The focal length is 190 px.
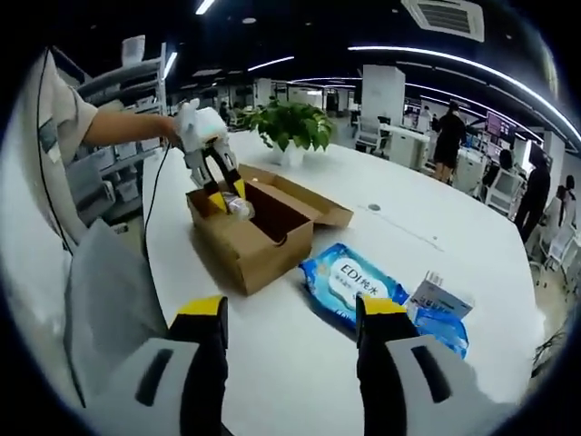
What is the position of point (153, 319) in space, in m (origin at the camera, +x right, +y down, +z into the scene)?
(-0.284, 0.216, 0.274)

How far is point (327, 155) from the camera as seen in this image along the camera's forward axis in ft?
3.274

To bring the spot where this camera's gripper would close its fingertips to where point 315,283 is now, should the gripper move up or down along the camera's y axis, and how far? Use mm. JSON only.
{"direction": "down", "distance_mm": 55}

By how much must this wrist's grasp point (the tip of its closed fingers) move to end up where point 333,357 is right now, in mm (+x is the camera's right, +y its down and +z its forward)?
(48, 146, 83)

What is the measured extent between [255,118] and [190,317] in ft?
2.649

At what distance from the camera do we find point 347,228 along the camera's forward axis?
1.521 ft

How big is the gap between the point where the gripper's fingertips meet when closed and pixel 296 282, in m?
0.213

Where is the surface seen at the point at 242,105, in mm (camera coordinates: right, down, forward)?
(-1664, -3739, 5659)

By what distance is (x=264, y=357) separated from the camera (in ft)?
0.695

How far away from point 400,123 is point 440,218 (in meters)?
5.240

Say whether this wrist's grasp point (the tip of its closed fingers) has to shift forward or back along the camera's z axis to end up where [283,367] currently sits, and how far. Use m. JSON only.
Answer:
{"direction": "forward", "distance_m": 0.072}

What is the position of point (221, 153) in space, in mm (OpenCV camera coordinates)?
(-125, -108, 312)

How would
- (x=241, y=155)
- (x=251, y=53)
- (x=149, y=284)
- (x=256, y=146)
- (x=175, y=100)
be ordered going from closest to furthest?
(x=149, y=284) < (x=241, y=155) < (x=256, y=146) < (x=251, y=53) < (x=175, y=100)

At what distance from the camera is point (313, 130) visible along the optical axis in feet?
2.281

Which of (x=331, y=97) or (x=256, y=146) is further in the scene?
(x=331, y=97)

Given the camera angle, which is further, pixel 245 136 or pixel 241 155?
pixel 245 136

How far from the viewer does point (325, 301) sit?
267 millimetres

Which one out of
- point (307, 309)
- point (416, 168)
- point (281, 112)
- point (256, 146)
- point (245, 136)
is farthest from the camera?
point (416, 168)

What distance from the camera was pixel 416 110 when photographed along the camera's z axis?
4206mm

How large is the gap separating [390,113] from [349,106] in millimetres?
1363

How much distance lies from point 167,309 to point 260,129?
27.83 inches

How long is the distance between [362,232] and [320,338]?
28.8 cm

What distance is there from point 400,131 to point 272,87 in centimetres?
474.9

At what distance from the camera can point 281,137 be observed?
0.674 metres

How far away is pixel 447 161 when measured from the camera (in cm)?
188.9

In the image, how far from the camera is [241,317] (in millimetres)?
267

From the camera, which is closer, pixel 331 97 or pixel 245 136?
pixel 245 136
